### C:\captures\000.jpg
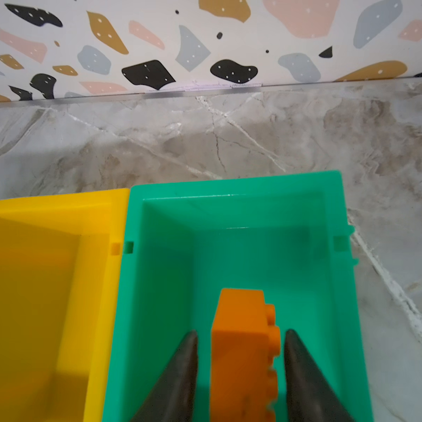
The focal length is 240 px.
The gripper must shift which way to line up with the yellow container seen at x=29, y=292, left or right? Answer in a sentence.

Compared with the jaws, the yellow container seen at x=29, y=292 is off to the left.

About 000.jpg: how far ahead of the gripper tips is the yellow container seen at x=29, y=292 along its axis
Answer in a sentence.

The gripper's remaining advance to be level with the yellow container seen at x=29, y=292 is 7.9 cm.

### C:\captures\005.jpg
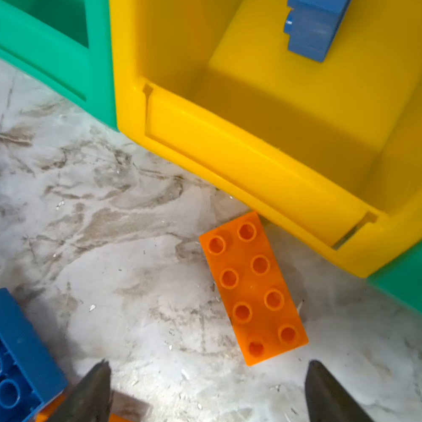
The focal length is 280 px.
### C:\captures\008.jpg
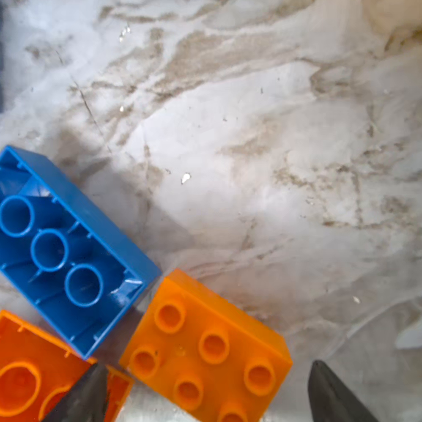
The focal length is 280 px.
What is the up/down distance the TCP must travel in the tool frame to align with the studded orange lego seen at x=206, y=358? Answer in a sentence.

In tool coordinates, the vertical delta from the gripper's pointing axis to the studded orange lego seen at x=206, y=358 is 1.2 cm up.

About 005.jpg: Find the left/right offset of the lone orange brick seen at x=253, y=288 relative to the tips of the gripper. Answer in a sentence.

The lateral shift required before the jaws line up with the lone orange brick seen at x=253, y=288 is 2.1 cm right.

